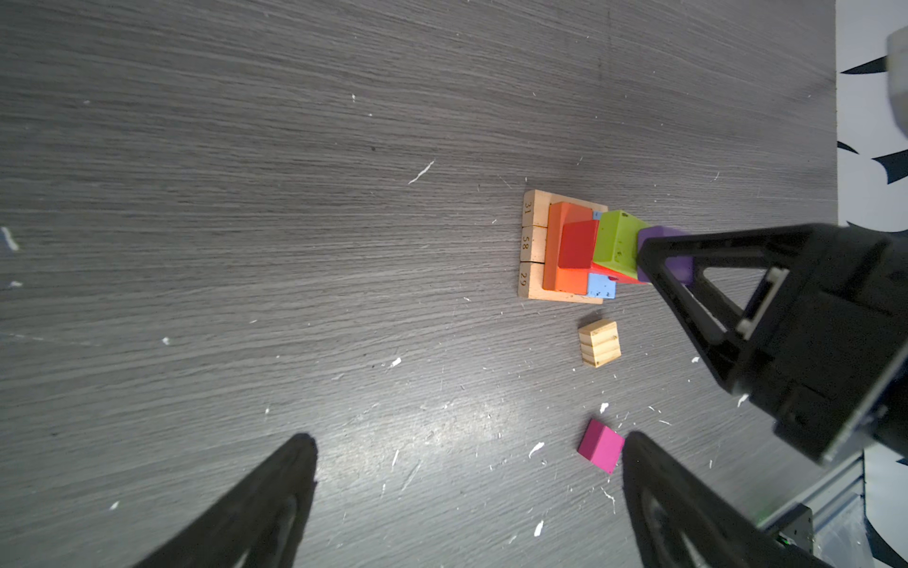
Prompt: fingertips short of the green block at pixel (619, 226) after moving the gripper 220 millimetres forward? (Y/N)
Response: N

Prompt: Considering the location of the blue block at pixel (600, 287), what displacement along the camera's left/right, up/down and forward/back would the purple cube at pixel (654, 231) need to reach it?
Response: 8 millimetres left, 32 millimetres down, 54 millimetres forward

Prompt: Lateral alignment with the green block at pixel (619, 226): which direction should the gripper move?
Response: right

Prompt: Does the distance from the fingertips to the magenta cube at pixel (603, 442), in a straight line, come to more than 140 millimetres? (Y/N)
Response: Y

Prompt: Vertically in the image, from the green block at pixel (619, 226) to the magenta cube at pixel (603, 442): up or down?
Response: down

